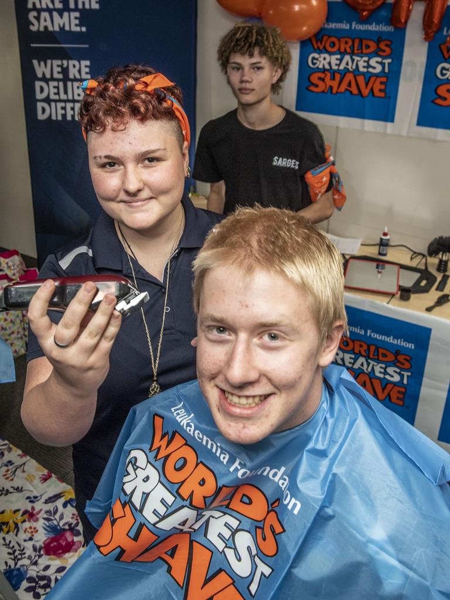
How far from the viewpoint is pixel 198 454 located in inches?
52.7

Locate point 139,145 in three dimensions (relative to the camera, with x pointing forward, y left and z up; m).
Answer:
(1.27, 0.20, 0.37)

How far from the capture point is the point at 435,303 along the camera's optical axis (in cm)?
267

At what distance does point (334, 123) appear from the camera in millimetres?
3209

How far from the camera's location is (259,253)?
1.04 meters

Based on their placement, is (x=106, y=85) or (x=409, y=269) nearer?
(x=106, y=85)

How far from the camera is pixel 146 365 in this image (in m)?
1.41

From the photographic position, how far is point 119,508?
134 cm

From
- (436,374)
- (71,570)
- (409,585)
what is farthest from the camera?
(436,374)

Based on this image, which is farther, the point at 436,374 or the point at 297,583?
the point at 436,374

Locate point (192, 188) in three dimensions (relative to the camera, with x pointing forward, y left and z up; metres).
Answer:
(3.91, 0.24, 0.82)

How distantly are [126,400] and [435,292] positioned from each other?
1.93 meters

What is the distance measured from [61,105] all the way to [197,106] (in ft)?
3.04

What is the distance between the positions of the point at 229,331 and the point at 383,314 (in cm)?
183

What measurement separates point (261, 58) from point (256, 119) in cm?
30

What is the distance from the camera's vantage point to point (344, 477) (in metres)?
1.18

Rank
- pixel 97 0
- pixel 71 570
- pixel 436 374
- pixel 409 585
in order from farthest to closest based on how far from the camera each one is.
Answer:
pixel 97 0, pixel 436 374, pixel 71 570, pixel 409 585

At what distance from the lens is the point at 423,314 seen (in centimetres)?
259

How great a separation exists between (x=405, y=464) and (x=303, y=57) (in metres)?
2.67

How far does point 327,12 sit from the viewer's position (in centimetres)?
296

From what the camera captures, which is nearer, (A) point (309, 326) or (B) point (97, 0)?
(A) point (309, 326)

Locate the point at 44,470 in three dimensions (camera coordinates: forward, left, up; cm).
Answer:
(283, 95, -90)

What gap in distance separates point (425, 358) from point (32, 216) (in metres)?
3.72
